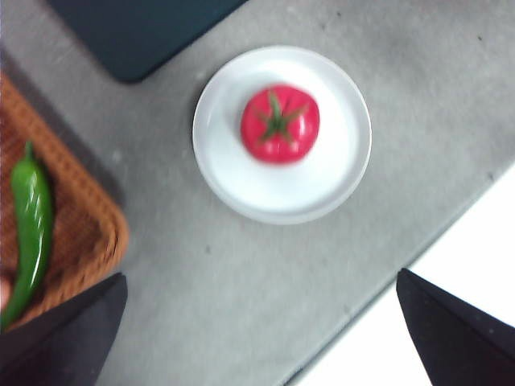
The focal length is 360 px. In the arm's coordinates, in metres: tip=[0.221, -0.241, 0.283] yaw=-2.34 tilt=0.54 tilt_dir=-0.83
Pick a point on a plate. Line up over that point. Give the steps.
Plate: pixel (292, 193)
Going straight down, the gripper lands at: (256, 266)
Offset right in the picture ≈ 0.039 m
Offset up in the picture ≈ 0.076 m
Picture right, in the arm's axes = (cos(yaw), sin(yaw)) = (cos(-2.34), sin(-2.34)) = (-0.696, -0.718)
Picture up, in the arm's axes = (-sin(yaw), cos(yaw)) = (0.718, -0.696)
Move = offset right × picture right + offset up × picture up = 0.039 × (-0.696, -0.718) + 0.076 × (0.718, -0.696) = (0.027, -0.081) m
New position = tip + move = (0.221, -0.241) + (0.027, -0.081) = (0.248, -0.322) m
Distance to move = √(0.027² + (-0.081)²) = 0.085 m
Lined up before the move (within 0.02 m)? 0.085 ≥ 0.02, so no
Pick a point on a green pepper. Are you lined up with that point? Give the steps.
Green pepper: pixel (29, 182)
Going straight down, the gripper lands at: (256, 266)
Offset right in the picture ≈ -0.207 m
Offset up in the picture ≈ 0.078 m
Picture right, in the arm's axes = (cos(yaw), sin(yaw)) = (cos(-2.34), sin(-2.34)) = (-0.696, -0.718)
Picture up, in the arm's axes = (-sin(yaw), cos(yaw)) = (0.718, -0.696)
Move = offset right × picture right + offset up × picture up = -0.207 × (-0.696, -0.718) + 0.078 × (0.718, -0.696) = (0.200, 0.094) m
New position = tip + move = (0.221, -0.241) + (0.200, 0.094) = (0.421, -0.147) m
Distance to move = √(0.200² + 0.094²) = 0.221 m
Lined up (within 0.02 m)? 0.221 ≥ 0.02, so no
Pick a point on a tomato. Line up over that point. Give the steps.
Tomato: pixel (282, 116)
Going straight down, the gripper lands at: (256, 266)
Offset right in the picture ≈ 0.024 m
Offset up in the picture ≈ 0.138 m
Picture right, in the arm's axes = (cos(yaw), sin(yaw)) = (cos(-2.34), sin(-2.34)) = (-0.696, -0.718)
Picture up, in the arm's axes = (-sin(yaw), cos(yaw)) = (0.718, -0.696)
Move = offset right × picture right + offset up × picture up = 0.024 × (-0.696, -0.718) + 0.138 × (0.718, -0.696) = (0.082, -0.113) m
New position = tip + move = (0.221, -0.241) + (0.082, -0.113) = (0.303, -0.354) m
Distance to move = √(0.082² + (-0.113)²) = 0.140 m
Lined up before the move (within 0.02 m)? 0.140 ≥ 0.02, so no
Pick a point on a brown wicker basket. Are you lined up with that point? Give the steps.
Brown wicker basket: pixel (90, 239)
Going straight down, the gripper lands at: (256, 266)
Offset right in the picture ≈ -0.164 m
Offset up in the picture ≈ 0.029 m
Picture right, in the arm's axes = (cos(yaw), sin(yaw)) = (cos(-2.34), sin(-2.34)) = (-0.696, -0.718)
Picture up, in the arm's axes = (-sin(yaw), cos(yaw)) = (0.718, -0.696)
Move = offset right × picture right + offset up × picture up = -0.164 × (-0.696, -0.718) + 0.029 × (0.718, -0.696) = (0.135, 0.098) m
New position = tip + move = (0.221, -0.241) + (0.135, 0.098) = (0.356, -0.143) m
Distance to move = √(0.135² + 0.098²) = 0.167 m
Lined up (within 0.02 m)? 0.167 ≥ 0.02, so no
